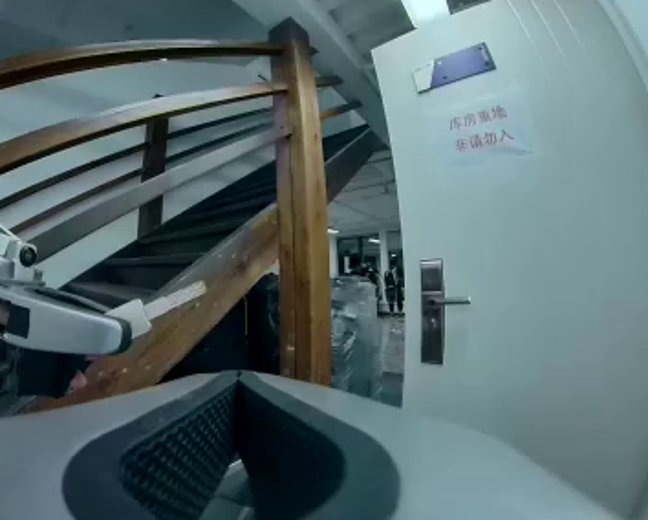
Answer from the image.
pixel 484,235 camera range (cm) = 85.9
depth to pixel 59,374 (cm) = 13.7
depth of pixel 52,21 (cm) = 98.5
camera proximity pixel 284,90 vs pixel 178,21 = pixel 284,90
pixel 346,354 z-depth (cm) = 160.6
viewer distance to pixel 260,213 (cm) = 108.0
